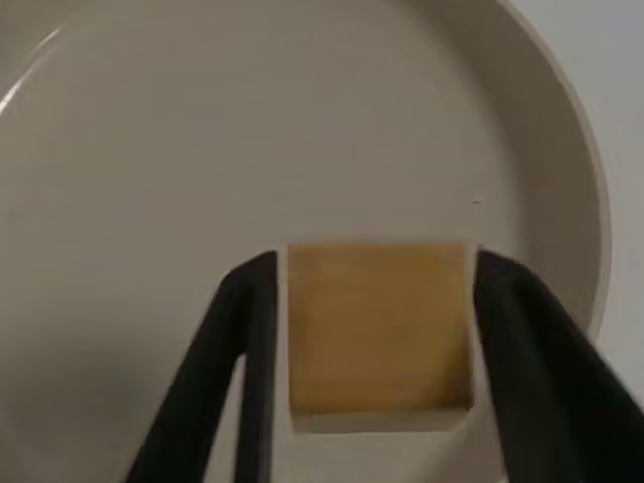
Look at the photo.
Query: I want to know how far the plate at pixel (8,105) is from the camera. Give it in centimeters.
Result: About 28 centimeters
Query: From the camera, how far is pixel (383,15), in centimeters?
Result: About 28 centimeters
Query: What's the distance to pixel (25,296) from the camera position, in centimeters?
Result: About 26 centimeters
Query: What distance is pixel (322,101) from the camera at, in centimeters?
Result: About 28 centimeters
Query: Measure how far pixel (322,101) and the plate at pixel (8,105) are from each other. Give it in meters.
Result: About 0.11 meters
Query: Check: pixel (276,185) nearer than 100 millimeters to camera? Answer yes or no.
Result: No
